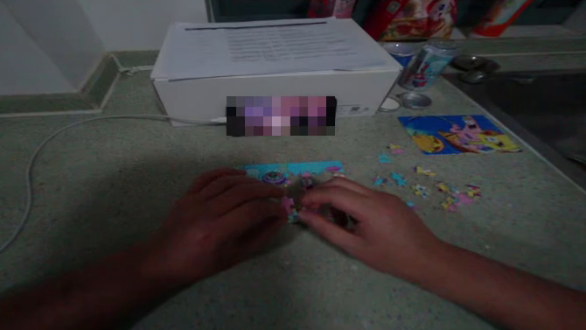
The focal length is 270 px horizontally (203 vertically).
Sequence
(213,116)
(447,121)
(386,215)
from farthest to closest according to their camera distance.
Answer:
(447,121)
(213,116)
(386,215)

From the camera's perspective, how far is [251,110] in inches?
15.78

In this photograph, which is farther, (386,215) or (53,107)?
(53,107)

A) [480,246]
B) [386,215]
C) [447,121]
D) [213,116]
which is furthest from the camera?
[447,121]

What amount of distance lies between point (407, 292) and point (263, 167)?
22.3cm

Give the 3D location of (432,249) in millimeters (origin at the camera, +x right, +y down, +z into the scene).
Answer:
(115, 90, 269)

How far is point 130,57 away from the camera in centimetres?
49.4

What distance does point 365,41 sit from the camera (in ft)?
1.324

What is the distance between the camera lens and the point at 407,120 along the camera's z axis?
1.555 feet

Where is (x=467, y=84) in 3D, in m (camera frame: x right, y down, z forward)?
(0.354, -0.218, 0.567)

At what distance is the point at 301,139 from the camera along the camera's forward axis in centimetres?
42.6

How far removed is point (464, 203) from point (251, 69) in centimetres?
35.3

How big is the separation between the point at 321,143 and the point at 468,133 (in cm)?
24.2

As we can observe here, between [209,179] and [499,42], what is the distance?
0.832m

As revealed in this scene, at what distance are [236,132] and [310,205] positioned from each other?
0.613 ft

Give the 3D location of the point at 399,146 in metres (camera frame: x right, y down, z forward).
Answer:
(0.159, -0.039, 0.433)

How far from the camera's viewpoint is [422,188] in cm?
39.1

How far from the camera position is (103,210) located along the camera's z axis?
1.065 feet

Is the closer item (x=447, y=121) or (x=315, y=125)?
(x=315, y=125)

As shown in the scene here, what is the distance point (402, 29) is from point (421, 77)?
0.156 m

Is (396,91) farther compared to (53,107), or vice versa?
(396,91)

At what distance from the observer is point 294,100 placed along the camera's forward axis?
1.351ft

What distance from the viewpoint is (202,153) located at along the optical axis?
39.4cm
